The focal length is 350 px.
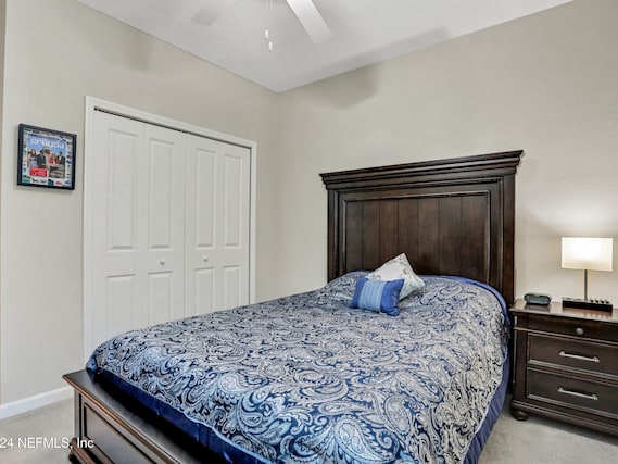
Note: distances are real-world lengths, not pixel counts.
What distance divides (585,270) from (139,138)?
3.37 m

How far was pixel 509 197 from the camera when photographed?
8.46ft

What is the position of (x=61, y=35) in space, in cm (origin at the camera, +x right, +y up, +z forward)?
(-171, 136, 252)

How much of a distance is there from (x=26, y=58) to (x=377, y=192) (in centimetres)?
273

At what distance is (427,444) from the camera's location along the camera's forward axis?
1.02 metres

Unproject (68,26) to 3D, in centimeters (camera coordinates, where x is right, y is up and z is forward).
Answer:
(-169, 144, 256)

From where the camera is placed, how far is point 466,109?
286 cm

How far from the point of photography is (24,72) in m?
2.37

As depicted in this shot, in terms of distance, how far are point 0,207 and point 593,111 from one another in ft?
12.9

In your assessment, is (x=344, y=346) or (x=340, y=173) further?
(x=340, y=173)

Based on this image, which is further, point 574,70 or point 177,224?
point 177,224

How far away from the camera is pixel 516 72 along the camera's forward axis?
2.64 metres

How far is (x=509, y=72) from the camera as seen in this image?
2.66 metres

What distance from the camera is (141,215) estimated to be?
116 inches

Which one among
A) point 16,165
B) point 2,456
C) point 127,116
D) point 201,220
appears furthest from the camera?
point 201,220

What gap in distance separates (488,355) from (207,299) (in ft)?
8.26

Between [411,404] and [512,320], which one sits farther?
[512,320]

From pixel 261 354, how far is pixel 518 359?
1746 mm

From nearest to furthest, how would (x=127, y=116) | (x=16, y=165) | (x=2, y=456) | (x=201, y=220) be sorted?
(x=2, y=456), (x=16, y=165), (x=127, y=116), (x=201, y=220)

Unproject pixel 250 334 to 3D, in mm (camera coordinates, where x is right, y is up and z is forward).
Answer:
(-286, -502, 1751)

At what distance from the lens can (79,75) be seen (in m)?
2.61

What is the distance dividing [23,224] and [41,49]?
1.18 m

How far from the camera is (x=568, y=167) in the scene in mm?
2416
